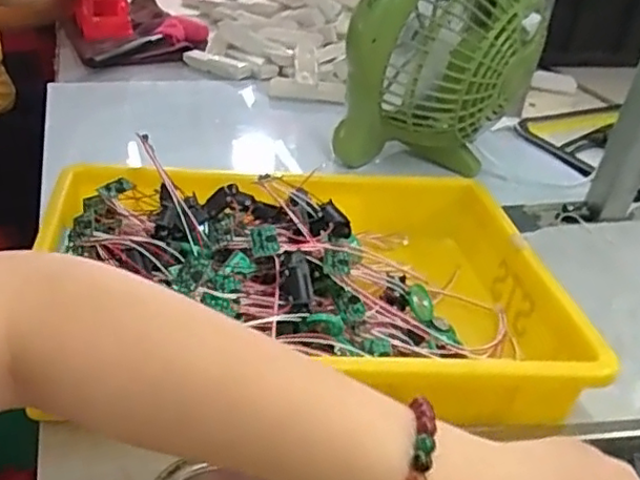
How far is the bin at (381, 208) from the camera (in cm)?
48.9
